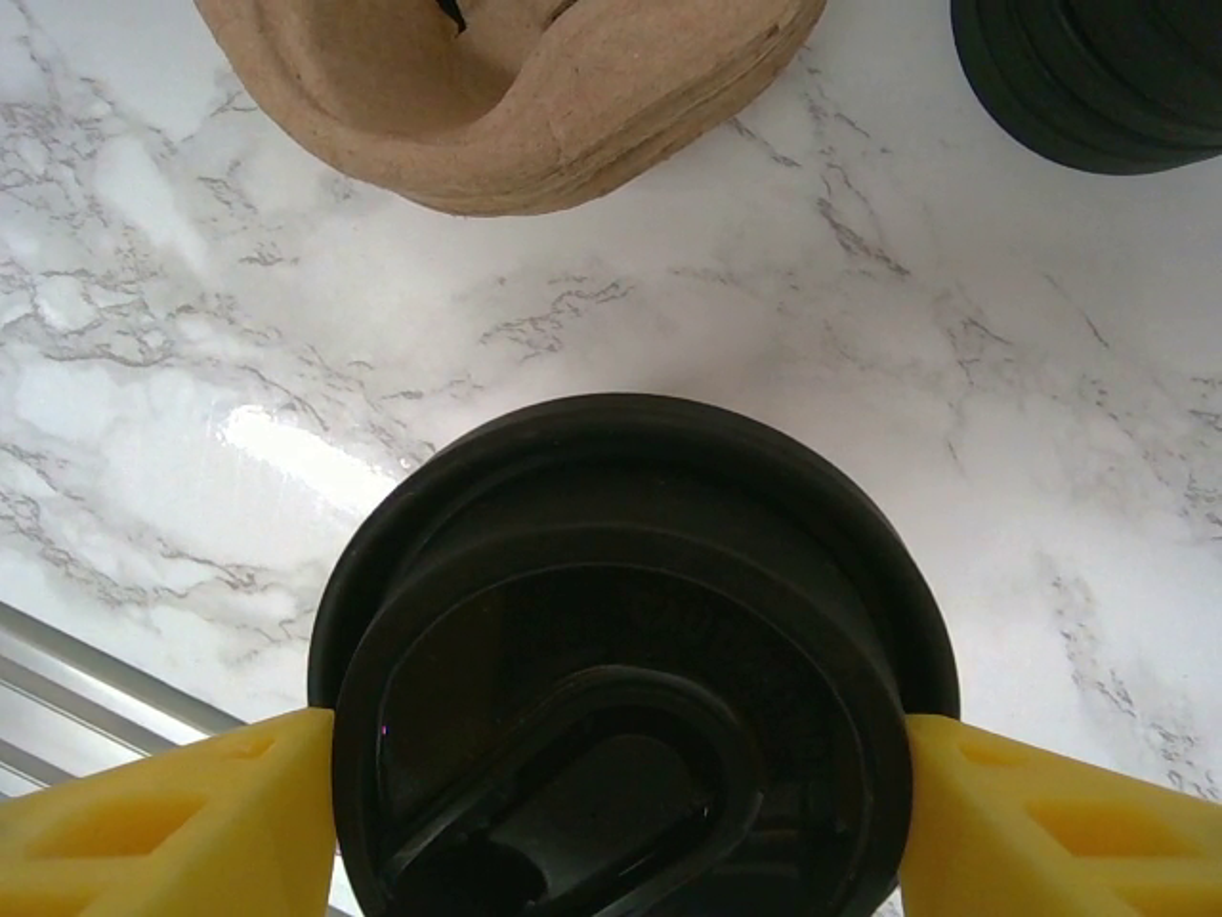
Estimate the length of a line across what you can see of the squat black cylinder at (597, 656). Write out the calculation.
True span ~ 8.4 cm
Edge pixels: (312, 656), (951, 656)
Span in pixels = 951 - 312 = 639 px
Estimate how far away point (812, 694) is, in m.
0.083
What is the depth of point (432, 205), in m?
0.136
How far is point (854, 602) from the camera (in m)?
0.088
